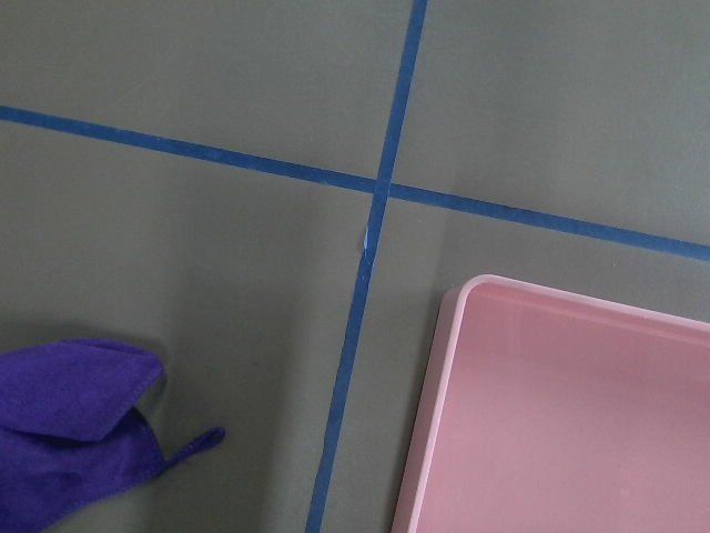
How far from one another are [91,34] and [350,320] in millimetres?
271

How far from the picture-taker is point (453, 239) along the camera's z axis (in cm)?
35.8

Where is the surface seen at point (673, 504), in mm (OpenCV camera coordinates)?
(221, 167, 355)

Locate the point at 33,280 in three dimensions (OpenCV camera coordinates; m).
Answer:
(-0.228, 0.011, 0.362)

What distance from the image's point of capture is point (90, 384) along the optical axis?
0.328m

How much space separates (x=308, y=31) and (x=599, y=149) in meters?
0.219

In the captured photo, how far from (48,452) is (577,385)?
0.359 metres

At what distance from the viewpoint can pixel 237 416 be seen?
0.360 m

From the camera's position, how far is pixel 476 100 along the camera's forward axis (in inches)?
14.07

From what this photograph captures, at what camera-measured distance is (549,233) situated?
0.357 metres

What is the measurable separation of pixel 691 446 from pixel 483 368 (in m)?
0.155

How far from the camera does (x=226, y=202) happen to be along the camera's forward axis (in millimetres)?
360

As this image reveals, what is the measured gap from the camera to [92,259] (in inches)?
14.22

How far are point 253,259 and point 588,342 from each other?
0.240 metres

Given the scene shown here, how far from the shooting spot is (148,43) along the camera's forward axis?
14.19 inches

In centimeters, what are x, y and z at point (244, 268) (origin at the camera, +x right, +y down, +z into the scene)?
(-7.8, 0.2, 36.0)

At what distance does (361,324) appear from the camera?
1.178 ft

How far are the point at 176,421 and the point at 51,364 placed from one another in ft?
0.294
